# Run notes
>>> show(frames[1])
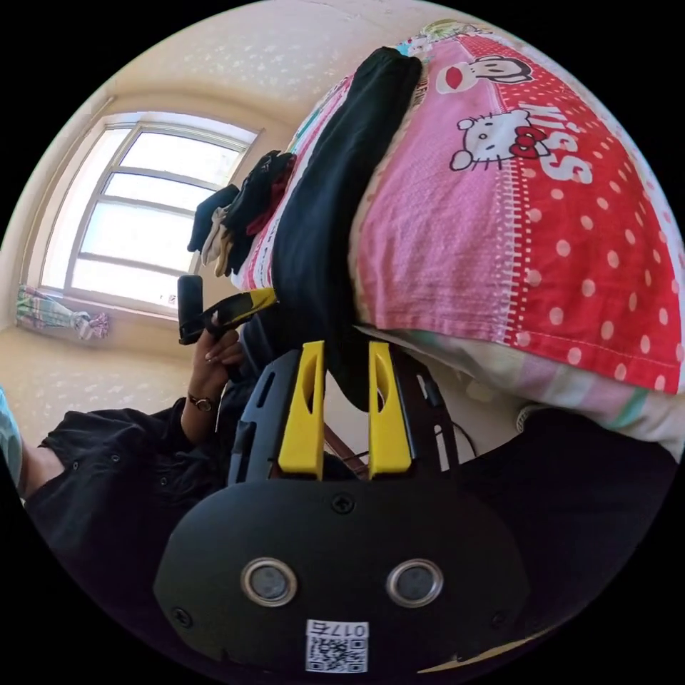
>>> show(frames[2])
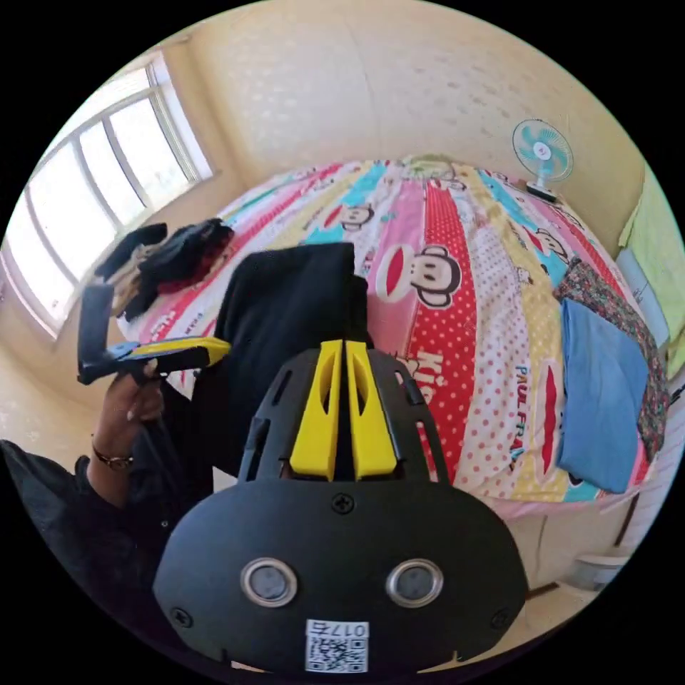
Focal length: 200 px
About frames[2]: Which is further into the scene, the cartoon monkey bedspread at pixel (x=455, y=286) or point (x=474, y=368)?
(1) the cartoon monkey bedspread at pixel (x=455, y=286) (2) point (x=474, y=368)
(1) the cartoon monkey bedspread at pixel (x=455, y=286)
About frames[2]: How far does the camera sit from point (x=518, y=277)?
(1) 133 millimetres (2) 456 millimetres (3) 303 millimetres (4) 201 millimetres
(3) 303 millimetres
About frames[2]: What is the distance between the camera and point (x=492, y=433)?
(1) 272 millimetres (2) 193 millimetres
(2) 193 millimetres
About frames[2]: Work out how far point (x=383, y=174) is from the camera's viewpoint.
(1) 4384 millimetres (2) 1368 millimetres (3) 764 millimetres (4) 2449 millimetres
(3) 764 millimetres
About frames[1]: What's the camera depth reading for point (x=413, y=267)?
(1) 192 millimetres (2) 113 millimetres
(2) 113 millimetres
